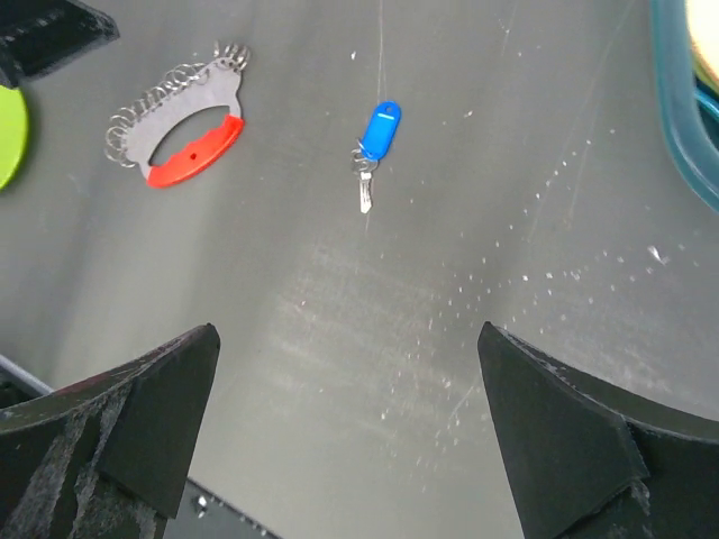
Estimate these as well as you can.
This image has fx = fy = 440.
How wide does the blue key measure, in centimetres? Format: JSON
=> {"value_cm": 2.3}
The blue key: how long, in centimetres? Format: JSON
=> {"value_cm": 4.9}
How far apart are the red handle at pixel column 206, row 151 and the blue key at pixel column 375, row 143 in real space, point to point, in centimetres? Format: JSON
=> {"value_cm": 16.6}
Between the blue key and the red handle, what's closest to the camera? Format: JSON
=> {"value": "blue key"}
